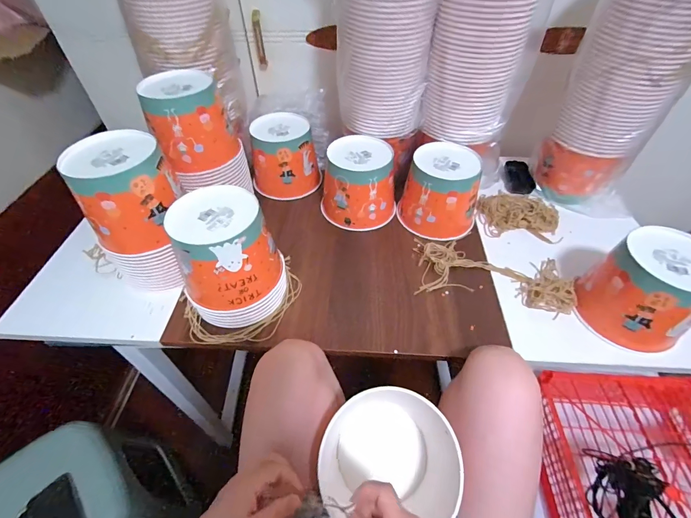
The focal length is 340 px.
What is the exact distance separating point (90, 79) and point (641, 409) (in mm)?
1683

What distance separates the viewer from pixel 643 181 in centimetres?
117.9

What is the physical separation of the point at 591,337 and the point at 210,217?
625 mm

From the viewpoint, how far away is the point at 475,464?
407 millimetres

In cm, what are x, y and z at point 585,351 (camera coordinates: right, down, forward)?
(38.4, 14.8, 54.5)

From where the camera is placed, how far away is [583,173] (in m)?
0.69

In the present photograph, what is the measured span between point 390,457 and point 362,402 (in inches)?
3.41

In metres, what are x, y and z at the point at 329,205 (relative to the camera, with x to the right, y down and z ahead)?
(-0.034, -0.113, 0.723)

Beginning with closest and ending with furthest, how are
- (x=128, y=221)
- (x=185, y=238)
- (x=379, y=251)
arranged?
(x=185, y=238)
(x=128, y=221)
(x=379, y=251)

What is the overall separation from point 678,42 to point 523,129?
0.38m

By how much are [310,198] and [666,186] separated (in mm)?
1198

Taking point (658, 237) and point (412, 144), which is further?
point (412, 144)

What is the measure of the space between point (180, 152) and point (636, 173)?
4.692 feet

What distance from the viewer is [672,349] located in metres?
0.54

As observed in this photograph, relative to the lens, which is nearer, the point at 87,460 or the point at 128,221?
the point at 128,221

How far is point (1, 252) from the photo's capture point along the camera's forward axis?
32.25 inches

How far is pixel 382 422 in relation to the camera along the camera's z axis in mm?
524

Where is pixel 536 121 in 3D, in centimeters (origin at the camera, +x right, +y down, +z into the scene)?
(48.7, -35.0, 86.8)

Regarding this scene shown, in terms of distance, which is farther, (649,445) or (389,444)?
(649,445)

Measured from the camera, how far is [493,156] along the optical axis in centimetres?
72.5

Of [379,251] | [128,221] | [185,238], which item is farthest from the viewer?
[379,251]

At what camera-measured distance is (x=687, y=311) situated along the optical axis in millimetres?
465

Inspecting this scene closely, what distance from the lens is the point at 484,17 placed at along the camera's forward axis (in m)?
0.57
